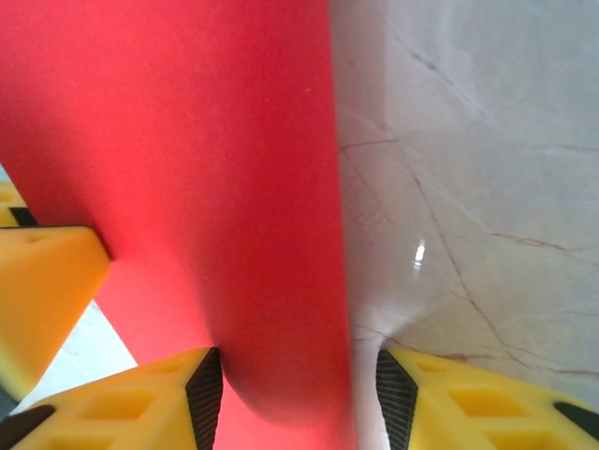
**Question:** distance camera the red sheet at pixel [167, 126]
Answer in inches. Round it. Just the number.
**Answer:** 3

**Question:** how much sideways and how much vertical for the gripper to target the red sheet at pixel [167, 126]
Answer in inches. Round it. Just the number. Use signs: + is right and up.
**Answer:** (-1, 2)

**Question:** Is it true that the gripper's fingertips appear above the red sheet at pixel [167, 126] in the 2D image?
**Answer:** no

